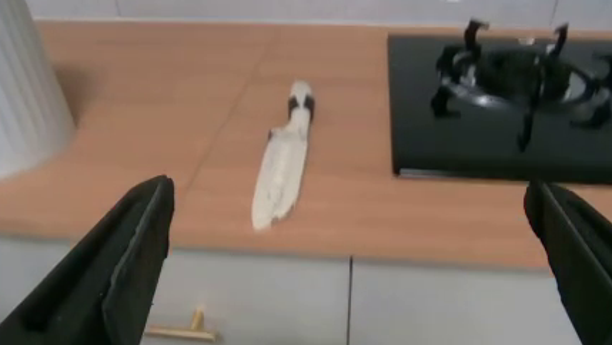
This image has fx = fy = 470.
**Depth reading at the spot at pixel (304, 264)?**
42.1 cm

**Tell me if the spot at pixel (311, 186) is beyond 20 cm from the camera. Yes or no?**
yes

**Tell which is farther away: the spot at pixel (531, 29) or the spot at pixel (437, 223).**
the spot at pixel (531, 29)

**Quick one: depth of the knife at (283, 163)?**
44.2 cm

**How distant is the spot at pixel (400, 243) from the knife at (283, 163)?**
13.5 cm

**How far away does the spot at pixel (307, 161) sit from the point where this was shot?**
46.9 cm

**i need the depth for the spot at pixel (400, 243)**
38.0 cm

